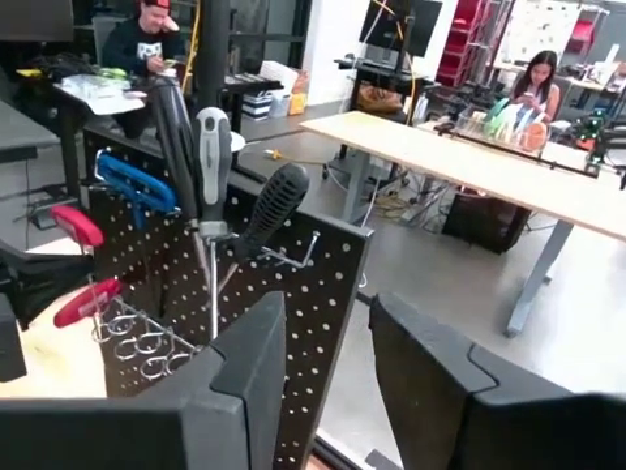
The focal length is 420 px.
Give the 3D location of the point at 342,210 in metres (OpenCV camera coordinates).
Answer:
(0.215, -0.182, 3.174)

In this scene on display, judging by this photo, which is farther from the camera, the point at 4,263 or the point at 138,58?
the point at 138,58

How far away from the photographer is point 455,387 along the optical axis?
62 millimetres

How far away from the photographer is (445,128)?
9.675ft

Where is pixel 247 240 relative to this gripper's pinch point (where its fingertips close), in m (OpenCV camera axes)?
(-0.054, -0.014, 0.204)

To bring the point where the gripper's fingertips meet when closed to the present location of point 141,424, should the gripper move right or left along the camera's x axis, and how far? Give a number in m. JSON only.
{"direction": "left", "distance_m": 0.018}

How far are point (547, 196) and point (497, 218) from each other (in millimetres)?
880

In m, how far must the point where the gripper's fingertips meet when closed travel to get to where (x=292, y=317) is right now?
0.257

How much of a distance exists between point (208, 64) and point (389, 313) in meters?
2.097

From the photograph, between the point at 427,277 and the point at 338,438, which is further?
the point at 427,277

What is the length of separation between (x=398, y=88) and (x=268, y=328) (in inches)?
130.19

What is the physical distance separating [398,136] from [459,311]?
1.127 metres

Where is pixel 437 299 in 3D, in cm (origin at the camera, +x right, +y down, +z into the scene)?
(71.3, 37.1, 246.1)

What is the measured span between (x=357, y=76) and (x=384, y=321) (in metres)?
3.685

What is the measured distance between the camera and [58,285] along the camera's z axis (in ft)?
1.149

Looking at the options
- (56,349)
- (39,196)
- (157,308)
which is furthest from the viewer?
(39,196)

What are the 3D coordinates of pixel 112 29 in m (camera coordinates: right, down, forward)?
(-1.383, -1.419, 2.809)

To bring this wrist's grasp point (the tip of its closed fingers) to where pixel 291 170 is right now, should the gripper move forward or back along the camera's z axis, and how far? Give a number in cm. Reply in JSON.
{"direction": "forward", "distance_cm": 17.3}

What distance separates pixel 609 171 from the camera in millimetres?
2683

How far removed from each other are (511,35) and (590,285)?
95.48 inches

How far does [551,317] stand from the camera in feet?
8.137

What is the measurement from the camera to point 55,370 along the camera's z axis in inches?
25.57

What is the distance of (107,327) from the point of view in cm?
49.2

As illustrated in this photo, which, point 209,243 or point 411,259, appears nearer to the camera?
point 209,243

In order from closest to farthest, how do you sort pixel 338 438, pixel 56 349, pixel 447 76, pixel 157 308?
1. pixel 157 308
2. pixel 56 349
3. pixel 338 438
4. pixel 447 76

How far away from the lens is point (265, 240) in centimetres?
31.4

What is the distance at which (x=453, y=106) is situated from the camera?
10.468 ft
